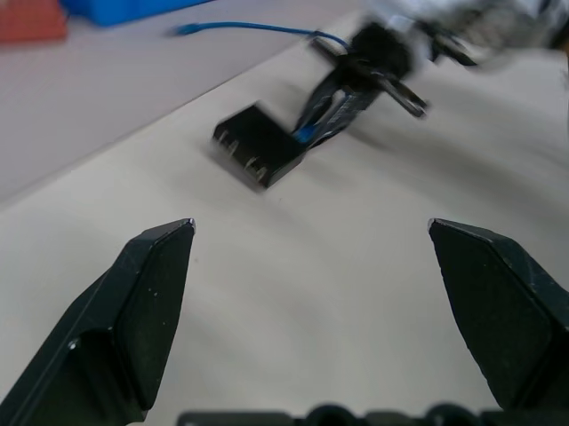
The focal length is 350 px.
Give a pixel on any box, and its distance along the optical axis in centimeters.
Answer:
(260, 145), 25.7 centimeters
